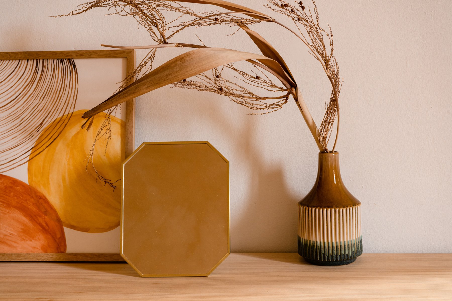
[INFO] required jaw opening for the dried seed branch at [238, 89]: 0.064 meters
[INFO] grip width for the ceramic vase: 0.109 meters
[INFO] longest side of the ceramic vase: 0.199 meters
[INFO] the gold octagonal frame at [175, 209] width, estimated: 0.190 meters
[INFO] depth reading for the ceramic vase: 0.606 meters
